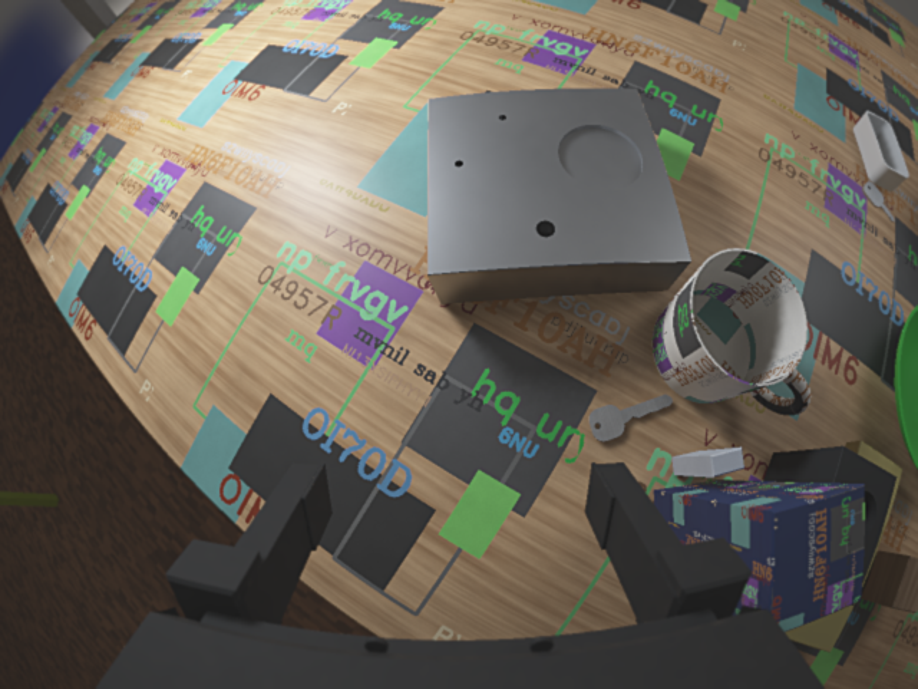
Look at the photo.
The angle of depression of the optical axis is 73 deg.
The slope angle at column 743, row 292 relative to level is 90 deg.
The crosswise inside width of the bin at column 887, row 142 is 3.5cm.
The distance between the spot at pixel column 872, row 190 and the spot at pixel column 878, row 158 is 3.2cm.
